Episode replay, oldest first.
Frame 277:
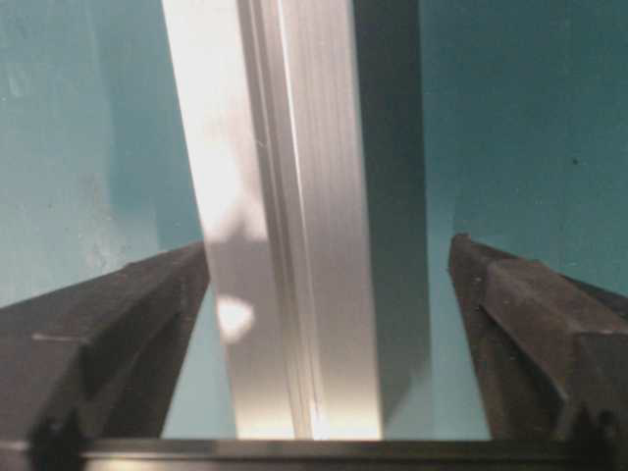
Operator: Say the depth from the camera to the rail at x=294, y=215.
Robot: 11.4 cm
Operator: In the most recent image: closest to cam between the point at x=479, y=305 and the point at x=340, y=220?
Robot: the point at x=340, y=220
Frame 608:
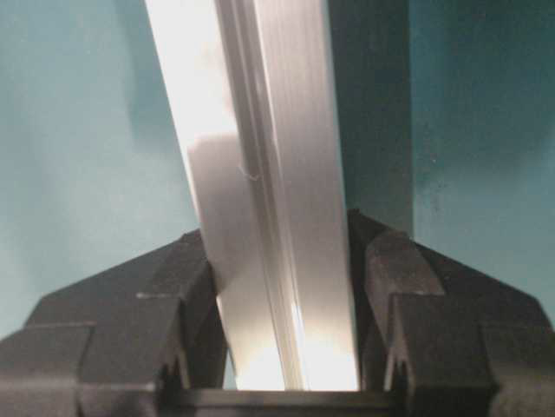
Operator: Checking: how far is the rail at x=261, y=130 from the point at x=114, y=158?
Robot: 7.2 cm
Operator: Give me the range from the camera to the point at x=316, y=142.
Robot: 10.3 cm
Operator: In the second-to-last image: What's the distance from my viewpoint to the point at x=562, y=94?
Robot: 15.5 cm
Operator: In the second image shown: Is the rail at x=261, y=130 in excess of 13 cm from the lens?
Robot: no
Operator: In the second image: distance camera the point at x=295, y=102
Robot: 10.1 cm
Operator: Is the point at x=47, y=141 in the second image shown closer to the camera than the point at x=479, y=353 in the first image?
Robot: no
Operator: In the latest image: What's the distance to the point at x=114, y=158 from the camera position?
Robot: 16.3 cm
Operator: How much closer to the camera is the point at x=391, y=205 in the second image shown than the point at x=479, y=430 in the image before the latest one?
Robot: 2.5 cm
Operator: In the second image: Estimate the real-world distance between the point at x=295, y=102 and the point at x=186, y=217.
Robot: 7.9 cm
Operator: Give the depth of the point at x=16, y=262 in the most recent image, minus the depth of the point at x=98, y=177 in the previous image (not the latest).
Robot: 2.5 cm
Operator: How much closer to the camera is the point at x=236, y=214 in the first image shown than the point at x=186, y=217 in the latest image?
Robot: 5.9 cm
